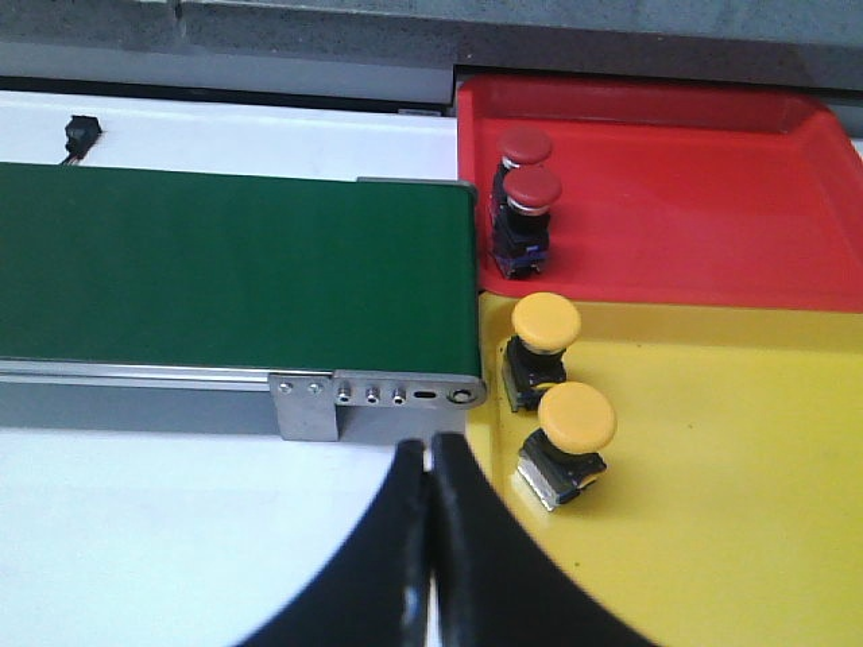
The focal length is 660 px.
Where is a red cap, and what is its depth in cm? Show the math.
Pixel: (526, 144)
Opposite edges: (498, 144), (552, 144)
Size in pixels = 552 - 498 = 54 px
Physical size: about 3.6 cm
Distance from the camera = focal length * physical size / size in pixels = 660 * 3.6 / 54 = 44.0 cm
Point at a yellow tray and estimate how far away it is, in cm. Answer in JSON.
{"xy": [718, 533], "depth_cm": 36.3}
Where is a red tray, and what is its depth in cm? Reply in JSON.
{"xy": [715, 196], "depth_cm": 53.7}
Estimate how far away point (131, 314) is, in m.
0.356
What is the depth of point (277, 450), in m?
0.388
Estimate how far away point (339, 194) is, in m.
0.422
